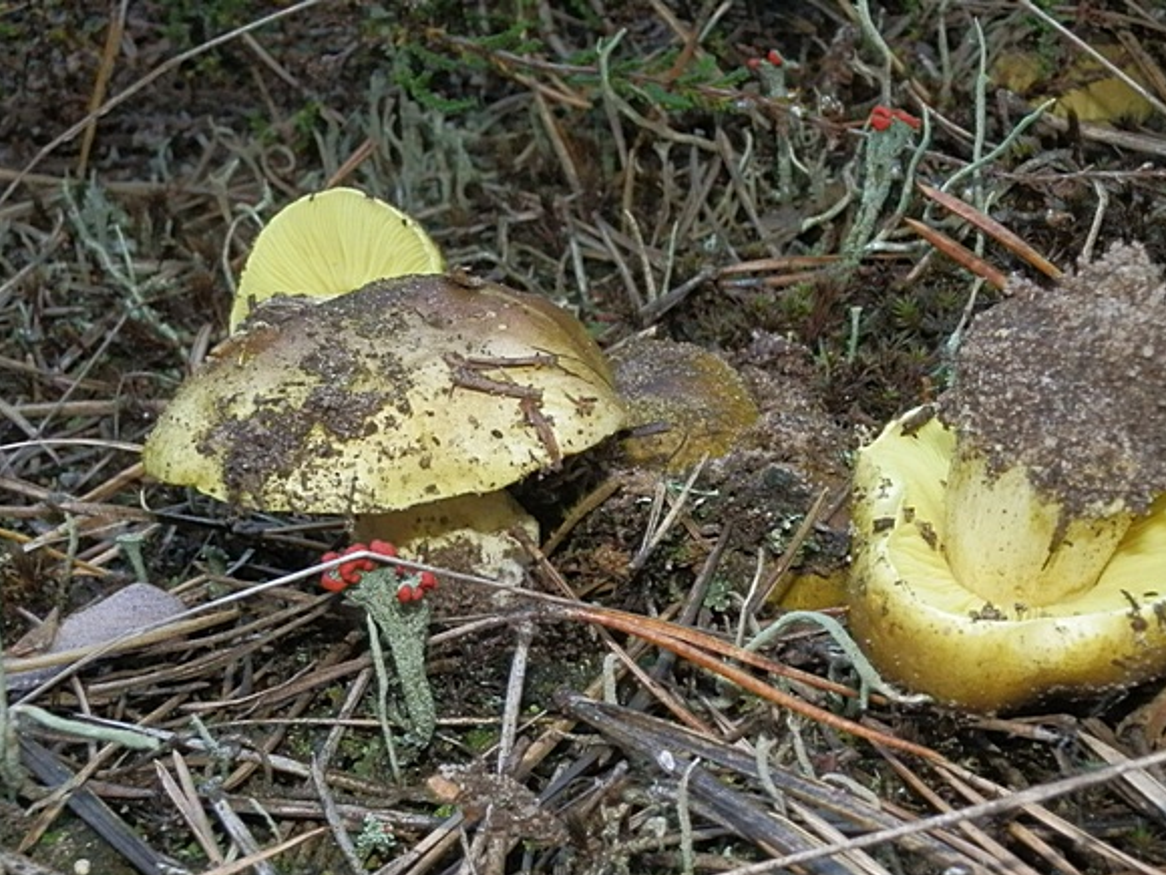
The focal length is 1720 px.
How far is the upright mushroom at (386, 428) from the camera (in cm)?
27.9
